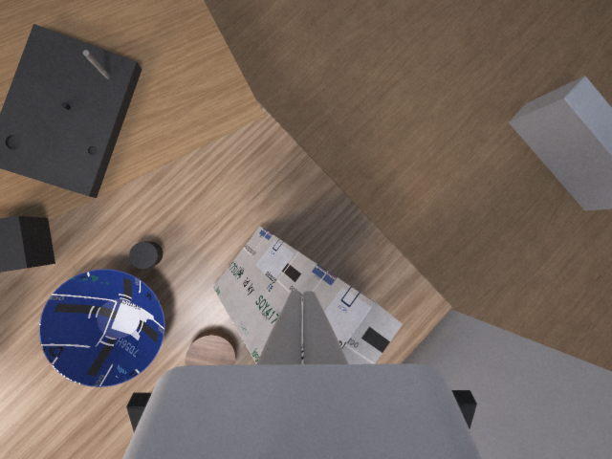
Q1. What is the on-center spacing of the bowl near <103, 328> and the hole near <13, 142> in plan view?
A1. 21.2 cm

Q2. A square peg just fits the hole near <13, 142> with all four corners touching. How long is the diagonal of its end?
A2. 1.5 cm

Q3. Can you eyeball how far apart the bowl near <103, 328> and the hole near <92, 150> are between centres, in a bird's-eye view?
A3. 18.4 cm

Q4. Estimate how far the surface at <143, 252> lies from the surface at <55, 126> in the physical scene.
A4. 16.0 cm

